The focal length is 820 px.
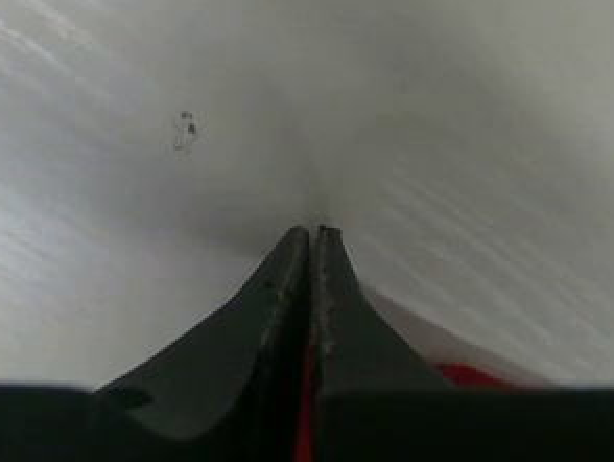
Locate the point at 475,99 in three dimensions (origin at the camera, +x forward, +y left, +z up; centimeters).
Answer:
(14.5, -3.0, 2.4)

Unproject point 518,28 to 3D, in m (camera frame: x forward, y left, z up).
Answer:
(0.140, -0.037, 0.036)

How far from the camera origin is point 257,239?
0.152 m

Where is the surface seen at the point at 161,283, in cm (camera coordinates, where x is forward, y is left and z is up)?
(15.4, 2.7, -0.9)

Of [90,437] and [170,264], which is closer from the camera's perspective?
[90,437]

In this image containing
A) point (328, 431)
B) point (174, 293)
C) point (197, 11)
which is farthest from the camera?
point (174, 293)

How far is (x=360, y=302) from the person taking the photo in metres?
0.109

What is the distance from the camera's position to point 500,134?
14.8cm

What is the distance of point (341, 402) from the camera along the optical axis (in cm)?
3.6

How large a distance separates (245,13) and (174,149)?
0.027m

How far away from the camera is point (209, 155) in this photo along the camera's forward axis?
0.476ft

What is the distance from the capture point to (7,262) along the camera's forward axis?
150 mm

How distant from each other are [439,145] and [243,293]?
5.3cm

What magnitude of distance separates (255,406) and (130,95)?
77 millimetres

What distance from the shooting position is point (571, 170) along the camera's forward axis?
15.2 cm

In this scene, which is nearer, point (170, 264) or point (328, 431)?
point (328, 431)

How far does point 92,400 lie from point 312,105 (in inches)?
4.35

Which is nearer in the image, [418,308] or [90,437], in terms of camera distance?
[90,437]

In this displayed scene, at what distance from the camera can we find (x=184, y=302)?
156mm

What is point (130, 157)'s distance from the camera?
14.4 cm

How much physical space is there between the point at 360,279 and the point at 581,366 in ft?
0.169

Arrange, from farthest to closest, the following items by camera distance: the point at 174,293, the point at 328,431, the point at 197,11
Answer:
the point at 174,293 → the point at 197,11 → the point at 328,431

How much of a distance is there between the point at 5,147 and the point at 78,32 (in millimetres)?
24
